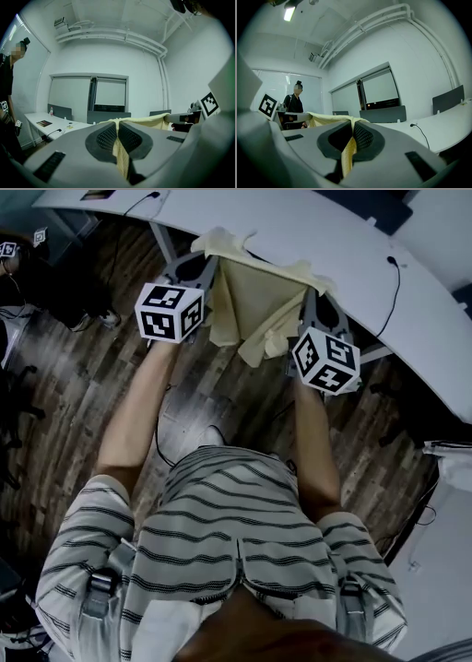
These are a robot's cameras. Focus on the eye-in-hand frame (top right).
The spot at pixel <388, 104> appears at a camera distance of 0.98m.
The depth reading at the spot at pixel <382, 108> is 0.81m.
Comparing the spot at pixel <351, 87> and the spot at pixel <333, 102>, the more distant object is the spot at pixel <333, 102>.
